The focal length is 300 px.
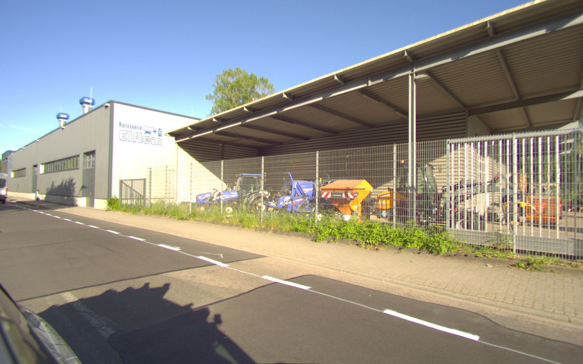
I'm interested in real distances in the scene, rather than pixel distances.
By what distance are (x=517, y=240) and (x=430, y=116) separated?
11001mm

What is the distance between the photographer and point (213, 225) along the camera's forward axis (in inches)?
456

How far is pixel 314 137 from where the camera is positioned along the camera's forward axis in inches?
828

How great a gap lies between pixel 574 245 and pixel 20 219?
18856 mm

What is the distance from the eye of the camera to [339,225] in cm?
888

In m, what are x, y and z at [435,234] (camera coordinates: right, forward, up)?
(3.70, 7.53, -1.29)

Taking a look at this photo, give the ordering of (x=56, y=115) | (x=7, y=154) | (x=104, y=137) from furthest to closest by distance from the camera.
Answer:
1. (x=7, y=154)
2. (x=56, y=115)
3. (x=104, y=137)

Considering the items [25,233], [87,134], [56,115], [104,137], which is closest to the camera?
[25,233]

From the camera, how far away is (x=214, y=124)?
17.2 m

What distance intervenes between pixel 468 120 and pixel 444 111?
1.22 meters

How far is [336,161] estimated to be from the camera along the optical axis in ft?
64.6

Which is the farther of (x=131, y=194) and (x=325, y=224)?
(x=131, y=194)

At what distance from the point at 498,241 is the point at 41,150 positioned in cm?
4478

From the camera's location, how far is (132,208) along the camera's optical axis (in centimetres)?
1852

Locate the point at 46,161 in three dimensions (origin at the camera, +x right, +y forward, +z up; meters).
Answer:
(-26.62, 33.59, 2.12)

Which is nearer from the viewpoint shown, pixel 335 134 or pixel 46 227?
pixel 46 227

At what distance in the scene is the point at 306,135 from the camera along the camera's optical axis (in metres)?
20.9

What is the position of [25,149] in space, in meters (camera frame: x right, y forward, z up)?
(-38.12, 44.07, 4.40)

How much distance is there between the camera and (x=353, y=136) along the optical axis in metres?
18.9

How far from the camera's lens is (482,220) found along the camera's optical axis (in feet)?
22.6

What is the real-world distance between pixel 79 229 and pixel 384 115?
579 inches

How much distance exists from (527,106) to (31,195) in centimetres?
5138

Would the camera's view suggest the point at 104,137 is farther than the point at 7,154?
No
